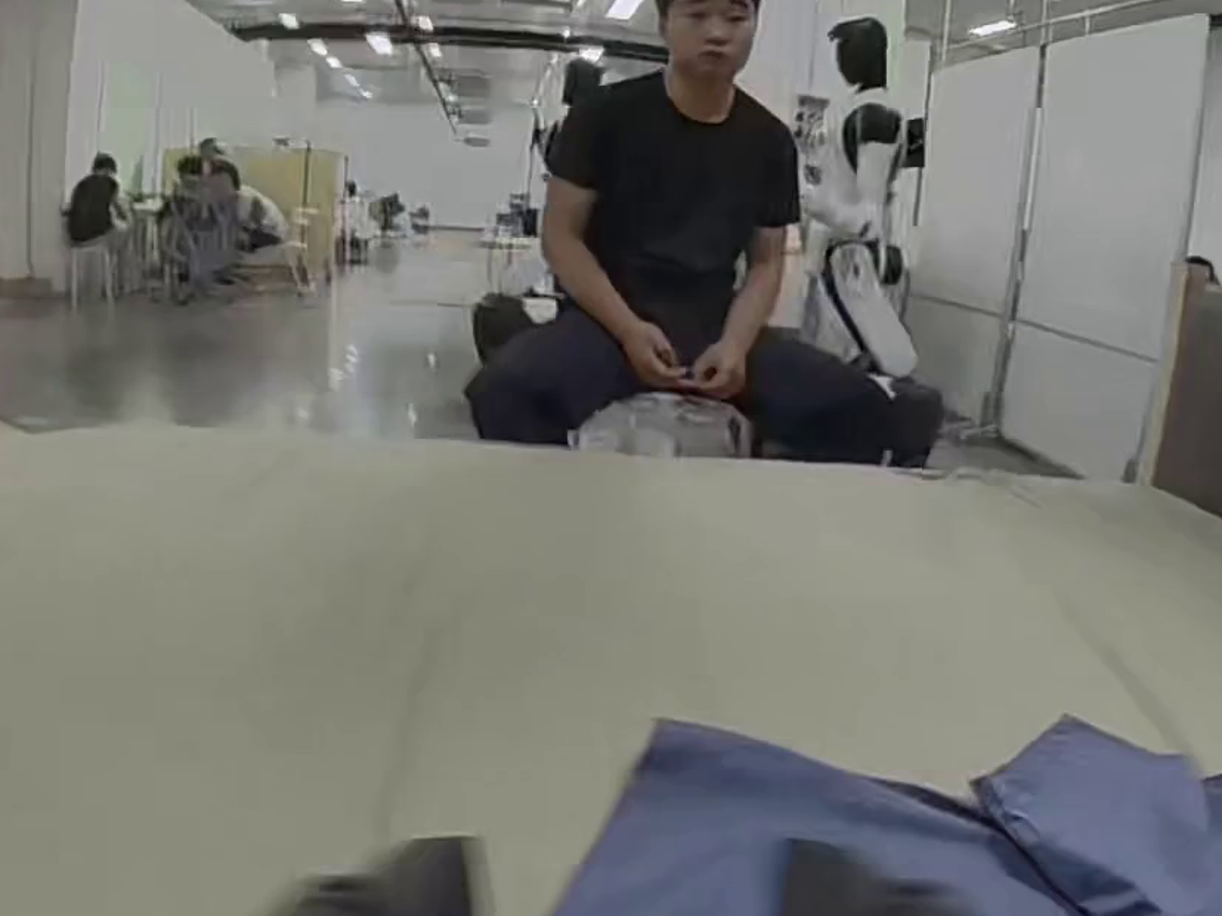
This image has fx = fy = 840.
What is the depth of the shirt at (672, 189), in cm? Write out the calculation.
Physical span ≈ 42.4 cm
Endpoints: (567, 115), (748, 243)
Span in pixels = √((748 - 567)² + (243 - 115)²) = 222 px
Distance = focal length · physical span / span in pixels = 840 · 42.4 / 222 = 160.4 cm
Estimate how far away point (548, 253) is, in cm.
155.3
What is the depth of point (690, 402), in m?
1.527
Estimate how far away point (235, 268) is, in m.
5.780
